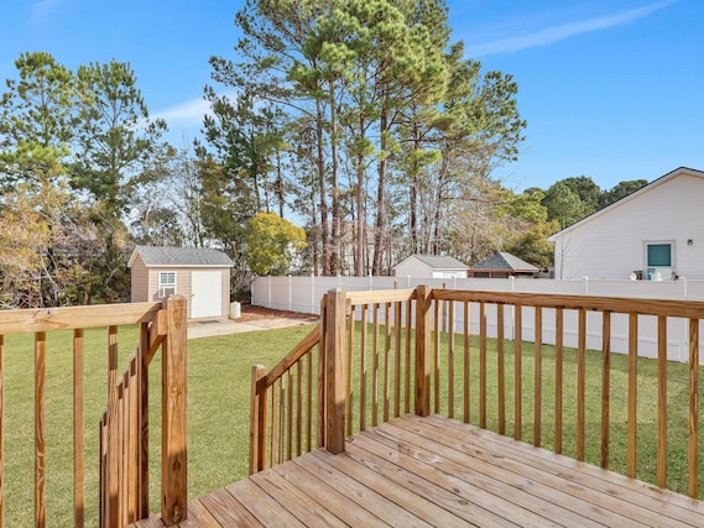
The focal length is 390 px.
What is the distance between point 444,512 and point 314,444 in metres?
2.04

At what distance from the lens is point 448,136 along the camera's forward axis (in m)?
15.3

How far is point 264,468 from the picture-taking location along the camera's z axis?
274cm

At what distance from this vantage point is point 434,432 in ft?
8.34

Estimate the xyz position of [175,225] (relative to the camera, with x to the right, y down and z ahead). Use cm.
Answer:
(-718, -155, 1564)

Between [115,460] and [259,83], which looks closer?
[115,460]

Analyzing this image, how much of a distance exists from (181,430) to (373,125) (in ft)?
49.6

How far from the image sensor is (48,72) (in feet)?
42.4

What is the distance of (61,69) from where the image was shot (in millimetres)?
13122

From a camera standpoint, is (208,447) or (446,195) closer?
(208,447)

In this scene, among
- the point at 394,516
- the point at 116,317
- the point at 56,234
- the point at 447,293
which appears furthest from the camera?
the point at 56,234

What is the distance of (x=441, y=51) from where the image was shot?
14003mm

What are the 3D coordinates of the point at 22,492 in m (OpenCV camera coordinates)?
(-2.40, 1.67, 2.78)

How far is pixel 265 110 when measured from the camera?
52.7 ft

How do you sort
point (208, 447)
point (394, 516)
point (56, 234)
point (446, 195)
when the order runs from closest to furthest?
1. point (394, 516)
2. point (208, 447)
3. point (56, 234)
4. point (446, 195)

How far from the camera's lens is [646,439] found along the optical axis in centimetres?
346

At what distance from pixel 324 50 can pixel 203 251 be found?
24.2ft

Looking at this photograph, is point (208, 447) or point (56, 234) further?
point (56, 234)

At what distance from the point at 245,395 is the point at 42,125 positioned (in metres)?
14.1

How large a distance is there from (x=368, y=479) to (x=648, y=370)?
577 cm

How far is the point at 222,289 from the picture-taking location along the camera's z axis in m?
12.6

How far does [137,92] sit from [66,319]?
17012 mm

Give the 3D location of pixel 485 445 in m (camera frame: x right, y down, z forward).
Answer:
(0.80, 1.09, 2.37)
